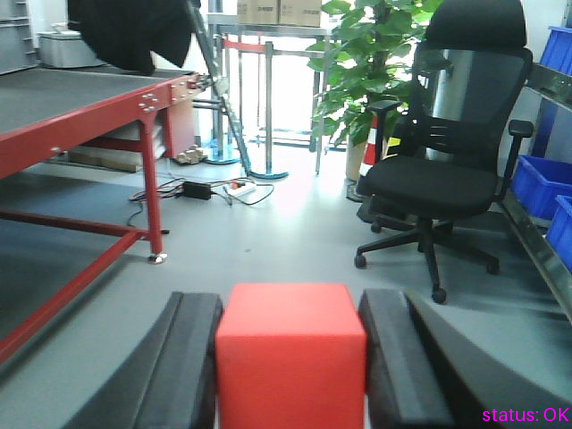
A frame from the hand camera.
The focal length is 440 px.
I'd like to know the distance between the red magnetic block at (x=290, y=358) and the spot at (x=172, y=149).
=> 2.01 m.
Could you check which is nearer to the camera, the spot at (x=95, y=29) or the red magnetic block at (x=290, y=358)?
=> The red magnetic block at (x=290, y=358).
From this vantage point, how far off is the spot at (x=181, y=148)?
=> 2.11 m.
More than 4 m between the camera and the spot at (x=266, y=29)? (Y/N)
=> N.
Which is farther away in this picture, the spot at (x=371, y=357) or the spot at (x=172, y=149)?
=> The spot at (x=172, y=149).
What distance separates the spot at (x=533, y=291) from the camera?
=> 1.86 m.
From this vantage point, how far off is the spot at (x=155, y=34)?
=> 1.95 m.
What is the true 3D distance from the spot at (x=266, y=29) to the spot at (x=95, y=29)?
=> 1.13 m.
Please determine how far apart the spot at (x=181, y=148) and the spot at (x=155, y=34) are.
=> 0.51 m.
